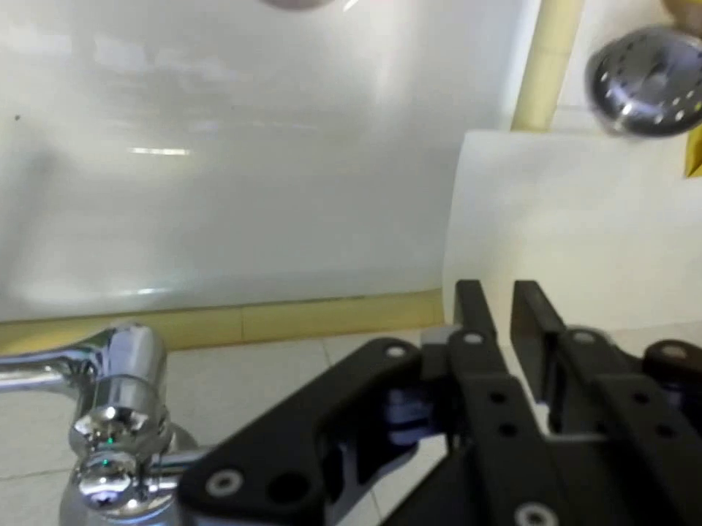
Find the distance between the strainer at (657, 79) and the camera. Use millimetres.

About 336 mm

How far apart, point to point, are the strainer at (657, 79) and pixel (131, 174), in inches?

About 13.8 in

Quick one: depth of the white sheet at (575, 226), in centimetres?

About 40.2 cm

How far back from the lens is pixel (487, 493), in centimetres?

About 7.1 cm

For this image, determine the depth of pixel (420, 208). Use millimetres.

About 435 mm

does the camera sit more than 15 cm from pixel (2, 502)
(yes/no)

Yes

